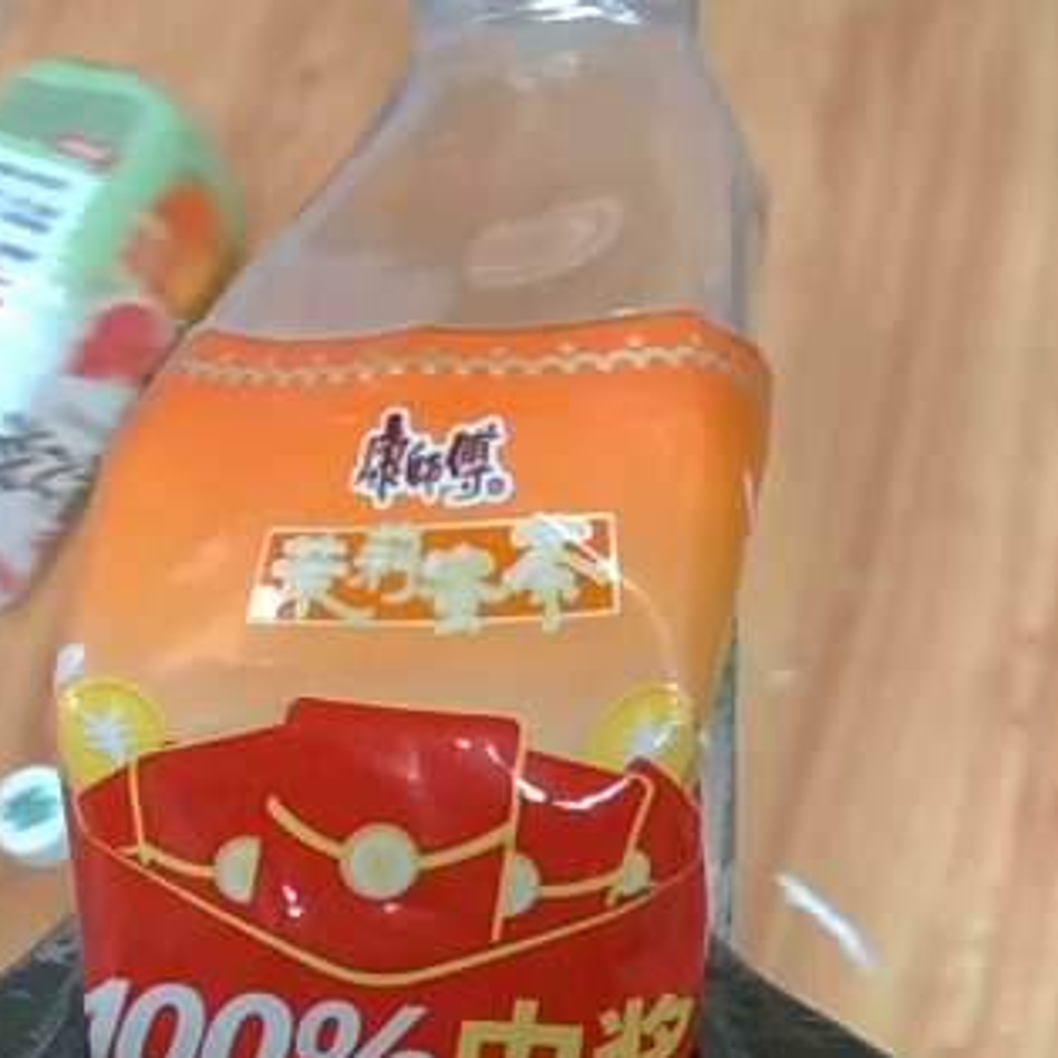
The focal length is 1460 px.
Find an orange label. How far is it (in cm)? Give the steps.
Location: (406, 598)
Edge pixels: (78, 884), (706, 933)
Size in the image = √((706 - 78)² + (933 - 884)²) = 630 px
True size ≈ 4.1 cm
Depth = focal length · true size / size in the image = 1460 · 4.1 / 630 = 9.5 cm
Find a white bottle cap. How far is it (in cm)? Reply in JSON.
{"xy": [28, 796], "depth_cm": 44.9}
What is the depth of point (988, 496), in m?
0.417
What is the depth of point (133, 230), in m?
0.468
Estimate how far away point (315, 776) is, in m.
0.091
